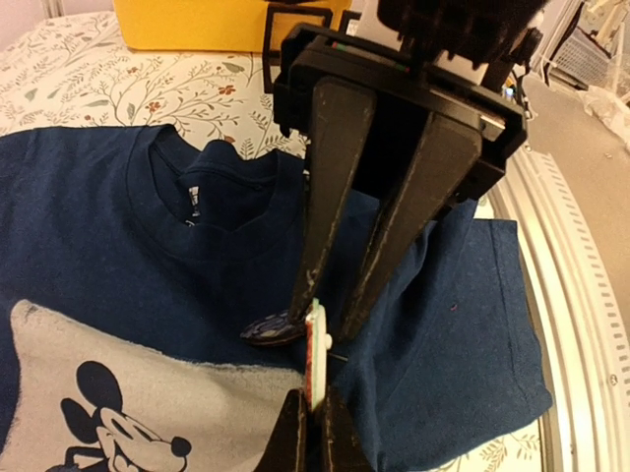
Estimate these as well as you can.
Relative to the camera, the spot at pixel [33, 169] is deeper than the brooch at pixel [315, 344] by 116 millimeters.
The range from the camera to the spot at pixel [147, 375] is 146 millimeters.
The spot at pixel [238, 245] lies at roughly 203 millimeters from the camera.
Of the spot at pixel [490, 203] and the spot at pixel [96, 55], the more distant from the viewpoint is the spot at pixel [96, 55].
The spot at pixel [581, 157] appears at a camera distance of 378 millimeters.
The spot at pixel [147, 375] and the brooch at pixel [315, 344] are 106 millimeters apart.
